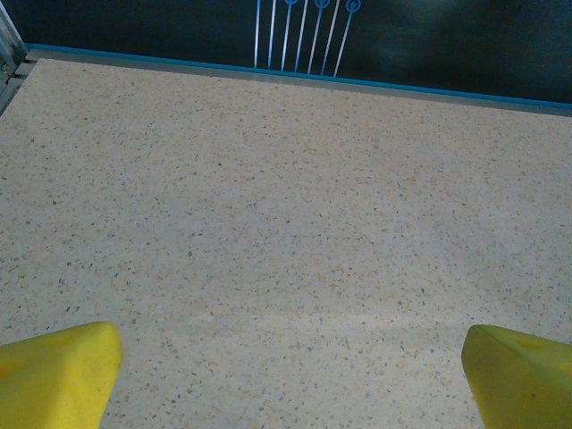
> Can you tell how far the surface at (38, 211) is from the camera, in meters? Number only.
0.312
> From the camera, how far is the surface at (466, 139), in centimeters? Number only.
42.9
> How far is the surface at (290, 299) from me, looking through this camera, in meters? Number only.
0.295
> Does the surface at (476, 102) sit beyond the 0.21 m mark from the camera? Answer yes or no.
yes
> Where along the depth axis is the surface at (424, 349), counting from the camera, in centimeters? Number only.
28.6
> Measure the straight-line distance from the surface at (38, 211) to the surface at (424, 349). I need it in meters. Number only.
0.358
